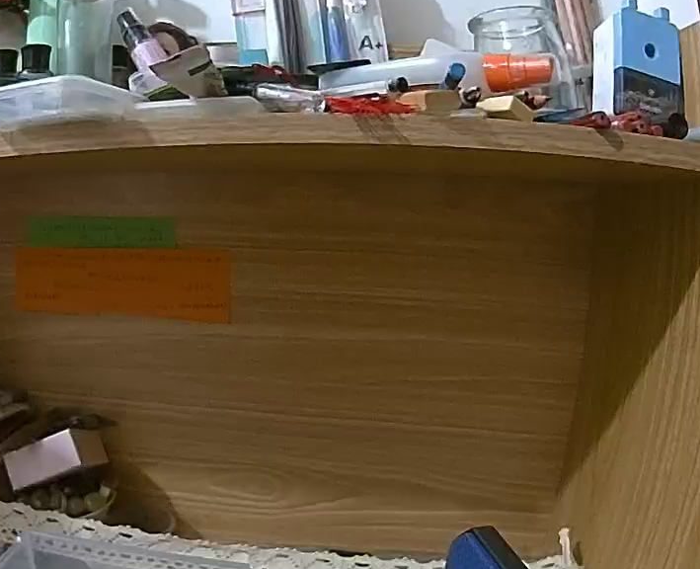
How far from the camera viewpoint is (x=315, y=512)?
0.53 m

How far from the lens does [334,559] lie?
0.45 m

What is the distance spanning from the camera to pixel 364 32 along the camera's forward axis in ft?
1.50

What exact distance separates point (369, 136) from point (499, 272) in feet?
0.85

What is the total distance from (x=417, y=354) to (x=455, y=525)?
16.7 cm

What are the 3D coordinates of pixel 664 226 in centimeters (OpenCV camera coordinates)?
(21.7, -4.5, 37.7)

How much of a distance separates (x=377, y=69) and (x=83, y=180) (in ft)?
0.98

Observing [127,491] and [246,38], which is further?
[127,491]

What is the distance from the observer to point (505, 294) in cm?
51.2

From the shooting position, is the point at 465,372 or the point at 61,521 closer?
the point at 61,521

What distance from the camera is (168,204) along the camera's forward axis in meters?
0.50

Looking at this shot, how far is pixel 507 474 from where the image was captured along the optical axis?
20.87 inches

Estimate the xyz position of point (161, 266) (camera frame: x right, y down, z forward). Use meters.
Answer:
(-0.161, -0.017, 0.508)

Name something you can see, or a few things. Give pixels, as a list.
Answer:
- cluttered wooden shelf (205,154)

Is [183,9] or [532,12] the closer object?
[532,12]

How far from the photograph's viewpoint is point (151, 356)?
0.52m

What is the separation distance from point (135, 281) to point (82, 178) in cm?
10.5

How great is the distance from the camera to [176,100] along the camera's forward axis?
0.29 metres
